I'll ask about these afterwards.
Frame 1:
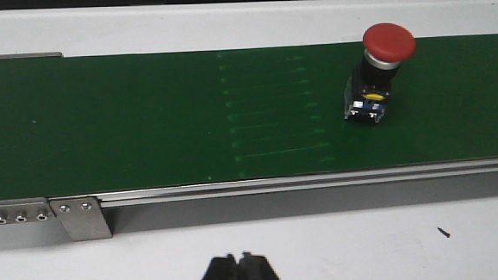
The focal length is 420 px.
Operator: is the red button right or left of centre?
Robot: right
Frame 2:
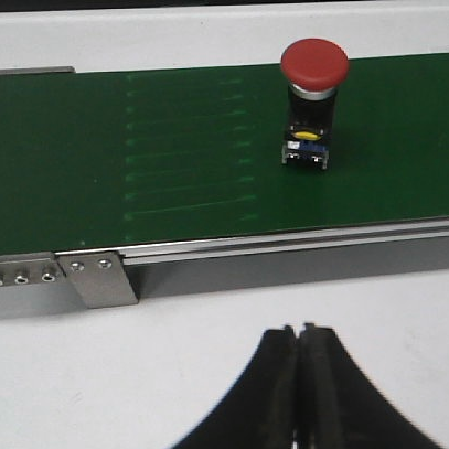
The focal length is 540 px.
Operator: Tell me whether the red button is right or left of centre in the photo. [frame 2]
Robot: right
